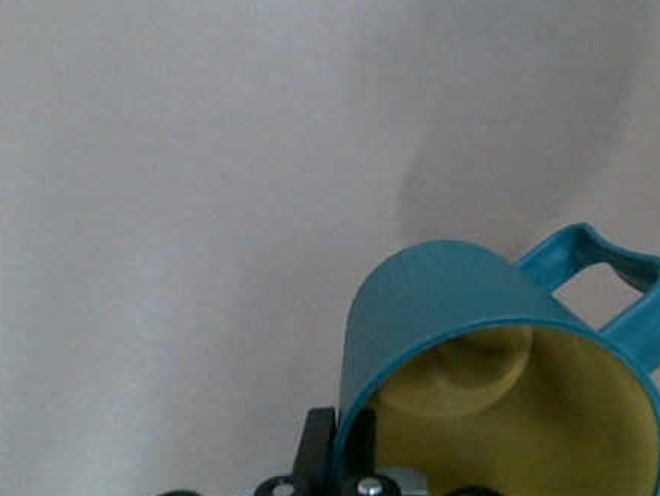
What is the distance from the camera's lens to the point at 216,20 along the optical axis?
272 millimetres

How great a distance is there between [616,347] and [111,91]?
0.245 meters

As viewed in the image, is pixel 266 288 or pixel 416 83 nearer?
pixel 416 83

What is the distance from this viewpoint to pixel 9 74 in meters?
0.277

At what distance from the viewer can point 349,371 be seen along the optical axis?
0.509 ft

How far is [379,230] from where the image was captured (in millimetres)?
298

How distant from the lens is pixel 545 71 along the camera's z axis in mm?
278

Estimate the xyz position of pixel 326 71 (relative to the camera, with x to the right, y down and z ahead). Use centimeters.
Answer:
(-0.1, -8.4, 27.8)

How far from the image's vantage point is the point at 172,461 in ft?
1.063

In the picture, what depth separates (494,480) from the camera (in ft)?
0.611

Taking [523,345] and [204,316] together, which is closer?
[523,345]

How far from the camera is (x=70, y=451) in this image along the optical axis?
1.052ft

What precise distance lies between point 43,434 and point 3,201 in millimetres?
122

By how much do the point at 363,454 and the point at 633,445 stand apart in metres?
0.076

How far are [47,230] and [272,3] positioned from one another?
15.3 cm

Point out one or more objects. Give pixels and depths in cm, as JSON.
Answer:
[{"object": "cup", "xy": [416, 313], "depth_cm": 14.7}]

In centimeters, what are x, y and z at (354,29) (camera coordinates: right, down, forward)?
(1.2, -10.3, 27.3)

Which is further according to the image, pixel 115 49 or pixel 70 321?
pixel 70 321
